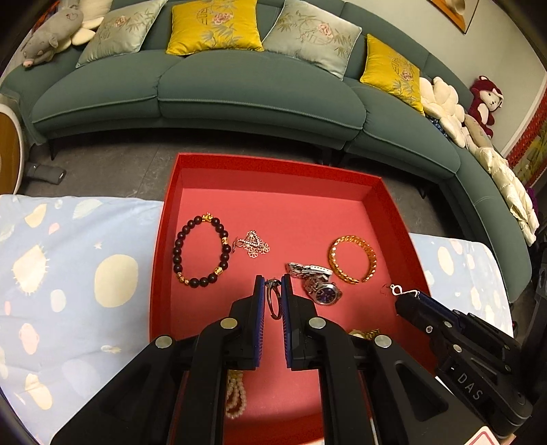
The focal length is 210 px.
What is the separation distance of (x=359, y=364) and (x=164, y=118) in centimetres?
78.2

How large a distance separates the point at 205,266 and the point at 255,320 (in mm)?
109

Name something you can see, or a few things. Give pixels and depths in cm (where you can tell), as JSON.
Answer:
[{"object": "small silver pendant", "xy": [255, 245], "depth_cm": 20.1}, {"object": "gold bangle", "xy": [354, 258]}, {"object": "silver watch", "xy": [320, 284], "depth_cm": 18.0}, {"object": "thin ring", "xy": [275, 301]}, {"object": "red tray", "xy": [274, 161], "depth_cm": 20.4}, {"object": "dark bead bracelet", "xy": [202, 250]}]

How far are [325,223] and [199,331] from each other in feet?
0.570

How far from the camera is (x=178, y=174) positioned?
18.5 centimetres

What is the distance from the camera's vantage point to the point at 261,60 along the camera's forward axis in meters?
0.599

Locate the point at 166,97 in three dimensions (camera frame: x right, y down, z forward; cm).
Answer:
(-33.0, -40.5, 49.0)

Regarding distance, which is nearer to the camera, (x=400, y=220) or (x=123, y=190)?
(x=400, y=220)

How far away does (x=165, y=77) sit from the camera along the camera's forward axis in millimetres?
463

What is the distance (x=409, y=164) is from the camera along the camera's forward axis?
784 millimetres

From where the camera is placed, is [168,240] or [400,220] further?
[400,220]

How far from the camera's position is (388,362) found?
0.053 meters

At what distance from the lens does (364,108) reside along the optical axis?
627 mm

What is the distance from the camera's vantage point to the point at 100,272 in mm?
144

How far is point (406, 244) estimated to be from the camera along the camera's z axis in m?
0.200

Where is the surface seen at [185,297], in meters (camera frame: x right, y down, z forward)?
(-0.074, 0.056, 0.159)

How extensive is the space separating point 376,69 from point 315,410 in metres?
1.240

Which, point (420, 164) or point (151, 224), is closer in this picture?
point (151, 224)
